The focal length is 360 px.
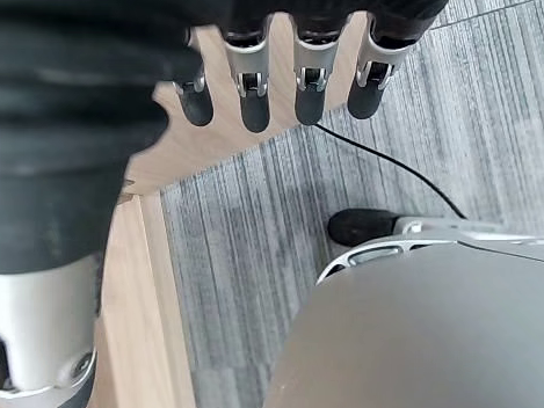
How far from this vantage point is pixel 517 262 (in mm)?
175

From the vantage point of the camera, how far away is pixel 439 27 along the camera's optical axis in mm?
554

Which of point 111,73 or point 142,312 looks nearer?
point 111,73

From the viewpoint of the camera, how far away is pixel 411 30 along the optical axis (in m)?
0.105

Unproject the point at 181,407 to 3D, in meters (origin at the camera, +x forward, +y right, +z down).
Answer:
(0.561, -0.141, 0.316)

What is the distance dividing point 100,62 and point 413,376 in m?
0.118

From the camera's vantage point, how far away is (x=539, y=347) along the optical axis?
0.382 ft

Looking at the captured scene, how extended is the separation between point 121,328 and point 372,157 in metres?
0.472

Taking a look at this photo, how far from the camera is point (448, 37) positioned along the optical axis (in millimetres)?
549

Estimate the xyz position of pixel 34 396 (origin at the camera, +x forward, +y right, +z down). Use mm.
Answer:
(69, -47, 38)

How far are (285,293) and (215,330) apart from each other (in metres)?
0.138

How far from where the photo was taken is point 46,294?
5.7cm

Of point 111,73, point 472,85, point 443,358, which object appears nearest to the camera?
point 111,73

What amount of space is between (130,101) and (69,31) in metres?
0.014

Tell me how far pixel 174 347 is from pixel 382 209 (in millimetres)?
388

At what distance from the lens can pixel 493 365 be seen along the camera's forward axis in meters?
0.111

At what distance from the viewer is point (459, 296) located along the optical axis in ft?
0.484

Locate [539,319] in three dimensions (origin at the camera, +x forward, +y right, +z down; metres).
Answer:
(0.129, 0.088, 0.038)

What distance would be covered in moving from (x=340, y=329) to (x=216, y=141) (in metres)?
0.393

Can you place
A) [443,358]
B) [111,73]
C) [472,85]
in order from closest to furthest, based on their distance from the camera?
[111,73], [443,358], [472,85]

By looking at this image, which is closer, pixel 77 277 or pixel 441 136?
pixel 77 277

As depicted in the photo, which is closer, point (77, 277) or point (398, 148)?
point (77, 277)

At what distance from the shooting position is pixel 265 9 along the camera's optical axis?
0.254 ft
